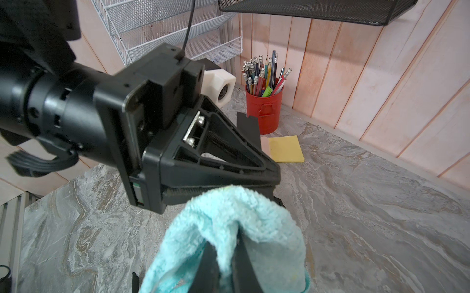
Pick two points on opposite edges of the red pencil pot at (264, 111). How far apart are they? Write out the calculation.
Physical span ≈ 8.9 cm
Edge pixels: (246, 111), (280, 112)
Span in the image = √((280 - 246)² + (112 - 111)²) = 34 px
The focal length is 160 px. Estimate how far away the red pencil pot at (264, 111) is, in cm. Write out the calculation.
Depth = focal length · physical span / span in the image = 160 · 8.9 / 34 = 41.9 cm
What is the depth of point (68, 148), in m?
0.10
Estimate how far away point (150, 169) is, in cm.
8.9
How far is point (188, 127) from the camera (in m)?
0.10
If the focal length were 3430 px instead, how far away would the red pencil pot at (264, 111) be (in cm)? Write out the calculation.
Depth = focal length · physical span / span in the image = 3430 · 8.9 / 34 = 897.9 cm
